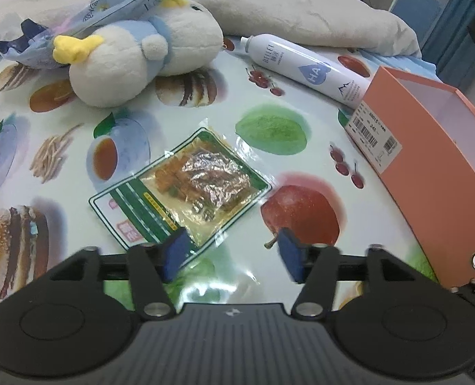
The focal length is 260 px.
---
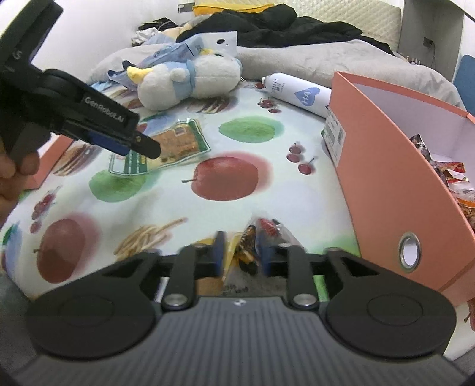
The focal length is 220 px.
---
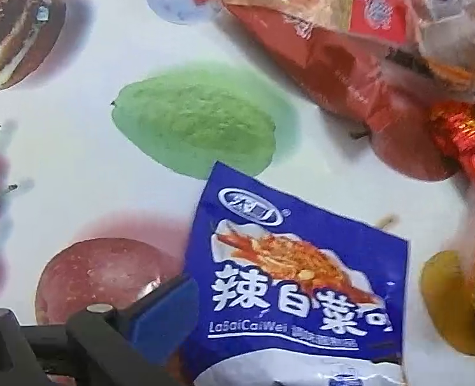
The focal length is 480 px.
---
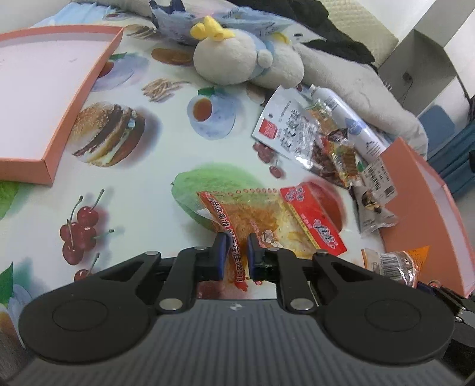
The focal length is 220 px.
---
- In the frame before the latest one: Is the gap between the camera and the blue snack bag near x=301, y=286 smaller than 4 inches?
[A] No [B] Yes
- [A]
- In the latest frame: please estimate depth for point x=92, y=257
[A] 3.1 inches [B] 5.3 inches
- [B]
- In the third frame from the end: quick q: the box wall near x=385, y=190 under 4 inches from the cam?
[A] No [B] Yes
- [A]
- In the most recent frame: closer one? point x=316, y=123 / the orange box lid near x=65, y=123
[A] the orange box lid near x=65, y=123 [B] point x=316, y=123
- [A]
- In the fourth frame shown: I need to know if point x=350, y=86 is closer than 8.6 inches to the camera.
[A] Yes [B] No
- [B]
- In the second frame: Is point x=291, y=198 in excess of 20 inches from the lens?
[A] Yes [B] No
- [B]
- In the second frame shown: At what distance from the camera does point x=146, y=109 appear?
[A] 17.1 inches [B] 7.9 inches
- [A]
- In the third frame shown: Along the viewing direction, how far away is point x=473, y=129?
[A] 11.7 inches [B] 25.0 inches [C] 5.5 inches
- [A]
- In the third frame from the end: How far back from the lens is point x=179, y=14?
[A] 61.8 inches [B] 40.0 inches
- [A]
